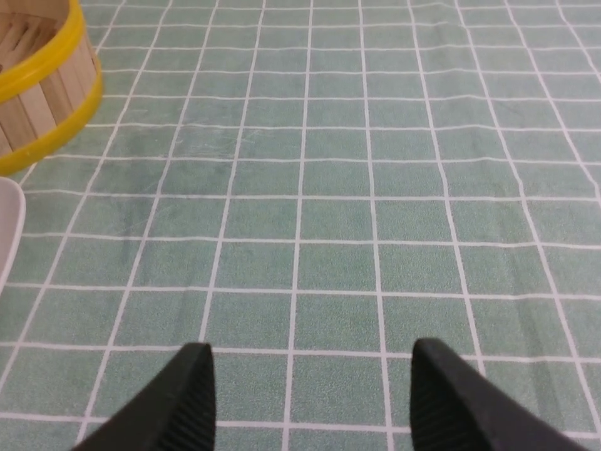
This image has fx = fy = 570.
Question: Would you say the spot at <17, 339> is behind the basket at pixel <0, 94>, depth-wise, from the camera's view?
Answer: no

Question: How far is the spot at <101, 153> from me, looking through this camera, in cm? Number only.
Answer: 41.0

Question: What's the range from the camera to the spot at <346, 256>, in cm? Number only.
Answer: 33.6

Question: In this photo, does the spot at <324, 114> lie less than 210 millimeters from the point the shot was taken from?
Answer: no

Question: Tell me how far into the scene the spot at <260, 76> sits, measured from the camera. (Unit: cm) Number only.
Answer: 48.0

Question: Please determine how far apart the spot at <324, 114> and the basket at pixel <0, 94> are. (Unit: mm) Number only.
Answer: 223

